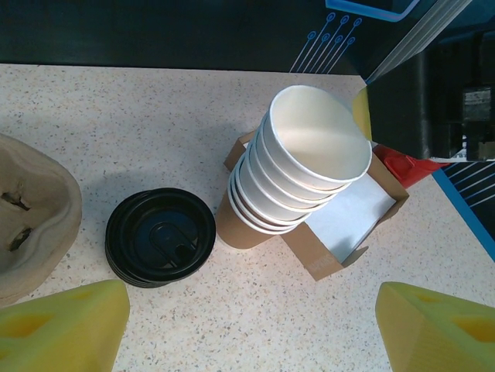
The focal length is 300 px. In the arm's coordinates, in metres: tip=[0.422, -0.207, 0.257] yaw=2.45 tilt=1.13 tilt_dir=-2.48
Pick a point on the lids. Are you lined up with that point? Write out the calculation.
Lids: pixel (159, 237)
Where the gripper would land if lowered vertically: (145, 360)
Gap right in the picture: about -0.014 m, ignoring height (the point only appears right of the landing spot because of the viewpoint)
Gap up in the picture: about 0.096 m
Picture right, in the arm's axes = (cos(yaw), sin(yaw)) = (cos(2.45), sin(2.45)) = (-0.770, 0.638)
Picture up, in the arm's axes = (-sin(yaw), cos(yaw)) = (-0.638, -0.770)
Move = gap right * picture right + gap up * picture up = -0.014 * (-0.770, 0.638) + 0.096 * (-0.638, -0.770) = (-0.050, -0.083) m
Target = tip + move = (0.422, -0.207) + (-0.050, -0.083) = (0.372, -0.290) m
Distance to move = sqrt((-0.050)^2 + (-0.083)^2) = 0.097 m
Lined up (within 0.02 m)? 0.097 >= 0.02, so no
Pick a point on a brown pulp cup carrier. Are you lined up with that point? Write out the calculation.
Brown pulp cup carrier: pixel (31, 213)
Where the gripper would land if lowered vertically: (145, 360)
Gap right in the picture: about -0.121 m
Gap up in the picture: about 0.097 m
Picture right, in the arm's axes = (cos(yaw), sin(yaw)) = (cos(2.45), sin(2.45)) = (-0.770, 0.638)
Picture up, in the arm's axes = (-sin(yaw), cos(yaw)) = (-0.638, -0.770)
Move = gap right * picture right + gap up * picture up = -0.121 * (-0.770, 0.638) + 0.097 * (-0.638, -0.770) = (0.031, -0.152) m
Target = tip + move = (0.422, -0.207) + (0.031, -0.152) = (0.453, -0.359) m
Distance to move = sqrt(0.031^2 + (-0.152)^2) = 0.155 m
Lined up (within 0.02 m)? 0.155 >= 0.02, so no
